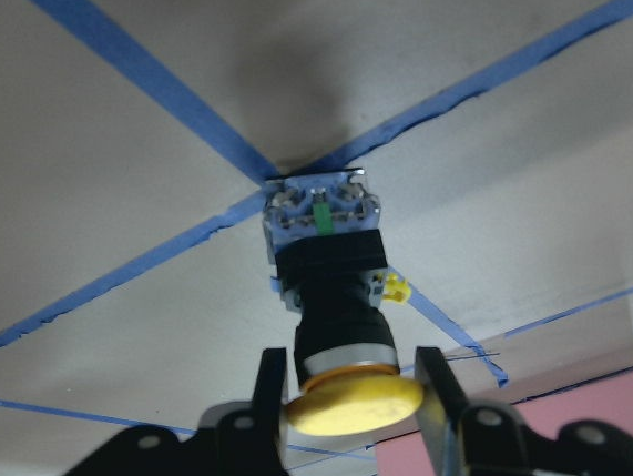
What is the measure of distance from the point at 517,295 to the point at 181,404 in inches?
9.33

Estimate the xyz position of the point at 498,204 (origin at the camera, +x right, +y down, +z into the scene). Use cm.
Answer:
(7.7, -1.4, 21.9)

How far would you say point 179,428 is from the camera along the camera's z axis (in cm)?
41.5

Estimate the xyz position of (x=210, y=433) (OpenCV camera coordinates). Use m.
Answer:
(-0.023, 0.042, 0.110)

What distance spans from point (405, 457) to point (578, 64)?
0.52 meters

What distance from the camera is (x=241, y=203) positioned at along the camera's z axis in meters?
0.19

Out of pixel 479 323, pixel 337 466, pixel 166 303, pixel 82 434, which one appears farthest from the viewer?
pixel 337 466

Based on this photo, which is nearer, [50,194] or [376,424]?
[376,424]

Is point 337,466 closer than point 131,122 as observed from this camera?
No

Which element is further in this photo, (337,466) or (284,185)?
(337,466)

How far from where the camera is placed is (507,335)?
0.37 meters

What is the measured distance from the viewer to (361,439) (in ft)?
1.92

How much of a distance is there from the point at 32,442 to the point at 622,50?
1.406ft

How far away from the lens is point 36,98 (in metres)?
0.14

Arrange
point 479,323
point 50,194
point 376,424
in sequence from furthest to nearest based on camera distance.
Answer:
point 479,323, point 50,194, point 376,424

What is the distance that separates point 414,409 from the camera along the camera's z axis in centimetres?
13.9

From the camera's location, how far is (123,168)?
163 mm

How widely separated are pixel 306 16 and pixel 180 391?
27.8cm

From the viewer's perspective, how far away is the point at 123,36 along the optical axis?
126 mm

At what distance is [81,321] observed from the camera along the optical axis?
23.9cm

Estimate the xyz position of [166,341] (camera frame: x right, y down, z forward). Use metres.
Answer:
(-0.079, 0.055, 0.274)

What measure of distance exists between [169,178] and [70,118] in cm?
3.6

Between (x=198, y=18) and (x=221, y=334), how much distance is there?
0.19m
